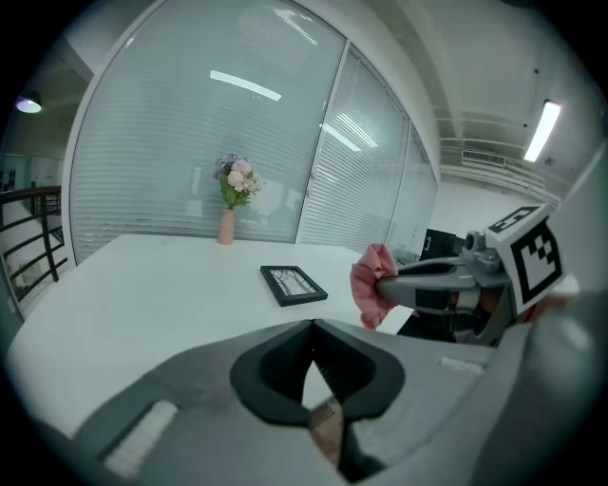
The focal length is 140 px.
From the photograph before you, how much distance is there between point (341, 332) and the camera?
0.265 ft

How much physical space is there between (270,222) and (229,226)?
0.215m

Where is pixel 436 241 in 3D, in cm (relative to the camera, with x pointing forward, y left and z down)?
(121.1, -138.5, -3.4)

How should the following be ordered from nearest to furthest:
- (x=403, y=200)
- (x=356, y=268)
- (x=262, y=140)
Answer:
(x=356, y=268) < (x=262, y=140) < (x=403, y=200)

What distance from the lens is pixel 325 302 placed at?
0.307 meters

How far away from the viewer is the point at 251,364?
0.047 meters

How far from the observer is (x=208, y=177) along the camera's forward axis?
1.490ft

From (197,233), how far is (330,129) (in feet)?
2.680

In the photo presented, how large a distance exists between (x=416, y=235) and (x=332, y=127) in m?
2.251

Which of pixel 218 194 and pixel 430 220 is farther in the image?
pixel 430 220

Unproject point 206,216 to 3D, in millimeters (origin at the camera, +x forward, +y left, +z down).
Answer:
(495, 389, -110)

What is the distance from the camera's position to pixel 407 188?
136.4 centimetres

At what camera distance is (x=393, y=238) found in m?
1.492

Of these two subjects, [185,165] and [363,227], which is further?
[363,227]

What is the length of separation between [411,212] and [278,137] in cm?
187.4

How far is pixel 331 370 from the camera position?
79 millimetres

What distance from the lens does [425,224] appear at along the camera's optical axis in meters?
2.226

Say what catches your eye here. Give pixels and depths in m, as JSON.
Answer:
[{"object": "pink cloth", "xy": [371, 284], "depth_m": 0.151}]
